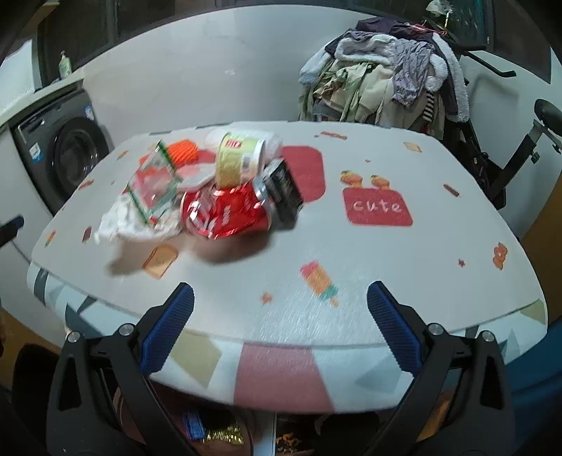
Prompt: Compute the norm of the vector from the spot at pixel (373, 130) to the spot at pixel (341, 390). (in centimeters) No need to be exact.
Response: About 53 cm

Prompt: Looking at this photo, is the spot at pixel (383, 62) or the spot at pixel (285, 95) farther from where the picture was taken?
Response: The spot at pixel (285, 95)

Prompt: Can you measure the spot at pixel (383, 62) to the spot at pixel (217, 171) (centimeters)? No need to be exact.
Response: About 76 cm

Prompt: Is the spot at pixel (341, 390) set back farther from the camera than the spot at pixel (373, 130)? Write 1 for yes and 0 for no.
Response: 0

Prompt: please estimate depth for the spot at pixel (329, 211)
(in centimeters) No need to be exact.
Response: About 27 cm

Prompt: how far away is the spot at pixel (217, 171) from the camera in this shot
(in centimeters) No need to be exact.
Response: About 26 cm

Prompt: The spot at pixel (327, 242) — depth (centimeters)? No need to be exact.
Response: About 24 cm

